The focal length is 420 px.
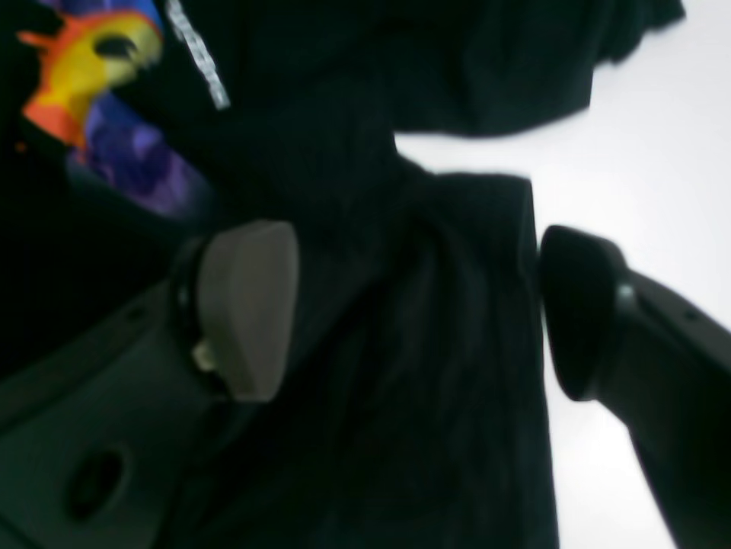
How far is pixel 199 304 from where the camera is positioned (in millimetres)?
76

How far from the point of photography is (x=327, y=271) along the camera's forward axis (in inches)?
8.13

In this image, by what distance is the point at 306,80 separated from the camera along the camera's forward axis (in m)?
0.233

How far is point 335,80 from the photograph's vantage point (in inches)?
9.05

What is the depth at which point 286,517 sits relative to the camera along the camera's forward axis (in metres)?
0.182

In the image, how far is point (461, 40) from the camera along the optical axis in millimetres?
229

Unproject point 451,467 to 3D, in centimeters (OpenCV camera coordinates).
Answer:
(3.9, 8.6, 18.2)

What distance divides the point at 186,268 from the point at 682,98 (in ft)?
0.978

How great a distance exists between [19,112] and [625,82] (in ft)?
1.093

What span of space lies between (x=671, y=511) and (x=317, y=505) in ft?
0.498

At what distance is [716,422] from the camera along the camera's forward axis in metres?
0.054

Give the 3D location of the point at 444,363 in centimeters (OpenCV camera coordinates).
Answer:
(3.7, 4.1, 19.2)

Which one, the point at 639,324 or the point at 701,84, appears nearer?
the point at 639,324

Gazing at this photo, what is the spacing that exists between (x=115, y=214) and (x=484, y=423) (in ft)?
0.637

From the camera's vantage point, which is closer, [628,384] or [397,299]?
[628,384]

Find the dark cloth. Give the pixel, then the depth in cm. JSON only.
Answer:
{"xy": [353, 116], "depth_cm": 22.3}

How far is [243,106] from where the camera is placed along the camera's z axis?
0.758 ft
